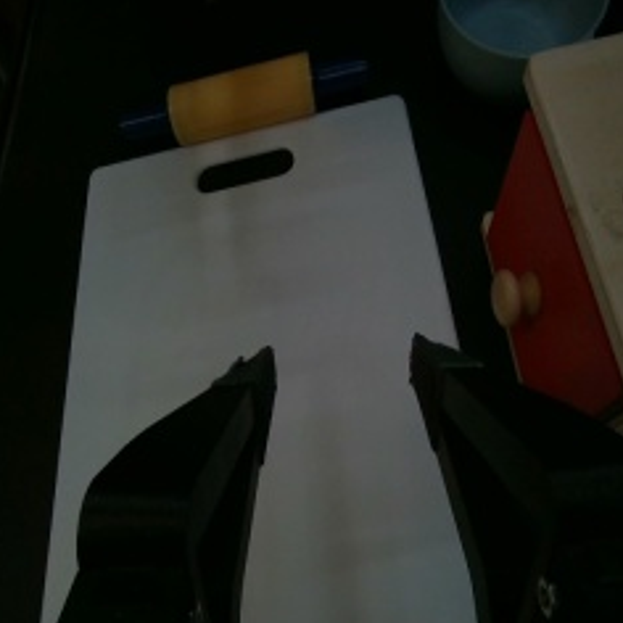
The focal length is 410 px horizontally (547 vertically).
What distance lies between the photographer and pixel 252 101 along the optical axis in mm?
314

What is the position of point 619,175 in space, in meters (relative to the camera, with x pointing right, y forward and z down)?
(0.128, 0.167, -0.042)

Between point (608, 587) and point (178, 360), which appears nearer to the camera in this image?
point (608, 587)

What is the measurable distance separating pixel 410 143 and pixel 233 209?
0.141m

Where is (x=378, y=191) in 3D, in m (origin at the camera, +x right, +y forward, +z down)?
(0.050, 0.305, -0.067)

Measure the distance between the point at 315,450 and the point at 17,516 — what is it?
193mm

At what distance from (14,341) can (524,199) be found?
0.350 metres

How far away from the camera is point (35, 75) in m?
0.410

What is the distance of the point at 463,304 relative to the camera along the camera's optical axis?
0.267m

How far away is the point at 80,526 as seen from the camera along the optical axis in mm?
71

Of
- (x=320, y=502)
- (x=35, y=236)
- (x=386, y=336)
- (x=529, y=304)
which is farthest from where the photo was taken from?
(x=35, y=236)

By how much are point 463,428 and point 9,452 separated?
301 mm

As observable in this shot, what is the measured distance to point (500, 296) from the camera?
208mm

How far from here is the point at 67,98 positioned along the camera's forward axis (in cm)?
39.1

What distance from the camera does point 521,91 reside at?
28.6 centimetres

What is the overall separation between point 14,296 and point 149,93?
0.560 ft

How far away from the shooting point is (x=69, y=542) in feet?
0.828

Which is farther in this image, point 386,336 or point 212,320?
point 212,320

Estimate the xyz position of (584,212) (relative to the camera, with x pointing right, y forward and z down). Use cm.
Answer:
(11.2, 16.5, -3.0)

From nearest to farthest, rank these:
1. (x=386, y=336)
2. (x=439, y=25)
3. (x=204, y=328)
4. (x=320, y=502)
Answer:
(x=320, y=502), (x=386, y=336), (x=204, y=328), (x=439, y=25)

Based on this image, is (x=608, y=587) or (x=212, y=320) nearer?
(x=608, y=587)

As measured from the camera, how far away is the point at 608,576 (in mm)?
65

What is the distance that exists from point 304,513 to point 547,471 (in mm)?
186
